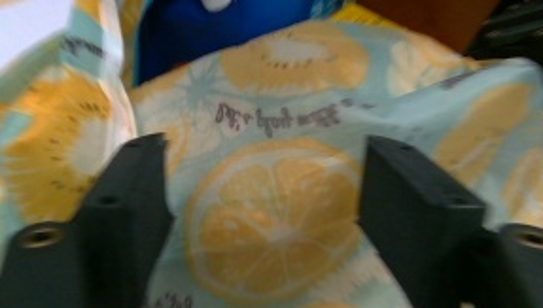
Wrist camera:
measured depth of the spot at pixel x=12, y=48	0.293 m
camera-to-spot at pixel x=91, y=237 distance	0.073 m
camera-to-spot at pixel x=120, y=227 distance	0.073 m
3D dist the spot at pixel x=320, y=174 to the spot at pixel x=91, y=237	0.071 m
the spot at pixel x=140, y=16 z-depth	0.121 m
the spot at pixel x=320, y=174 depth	0.125 m
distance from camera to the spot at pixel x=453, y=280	0.079 m
